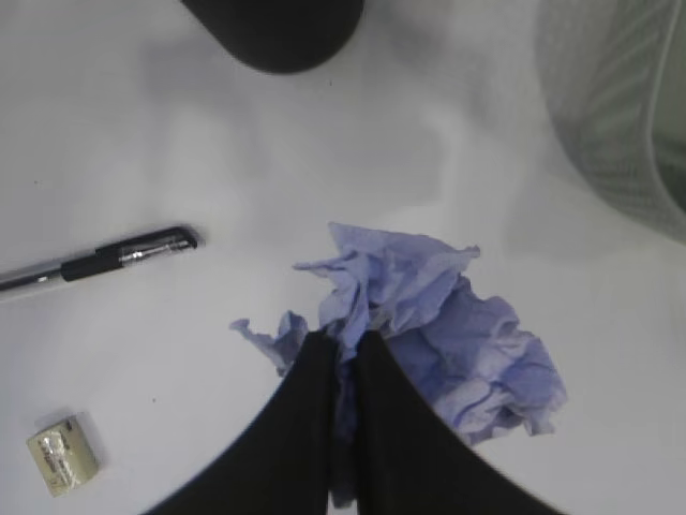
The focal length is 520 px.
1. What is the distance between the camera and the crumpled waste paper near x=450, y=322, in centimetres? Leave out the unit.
13.0
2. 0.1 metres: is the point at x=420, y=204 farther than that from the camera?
Yep.
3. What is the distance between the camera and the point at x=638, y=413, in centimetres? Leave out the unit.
25.8
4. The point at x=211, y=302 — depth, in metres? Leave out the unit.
0.269
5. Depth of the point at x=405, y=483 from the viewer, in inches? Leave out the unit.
2.5
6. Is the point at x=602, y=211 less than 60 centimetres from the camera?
Yep.
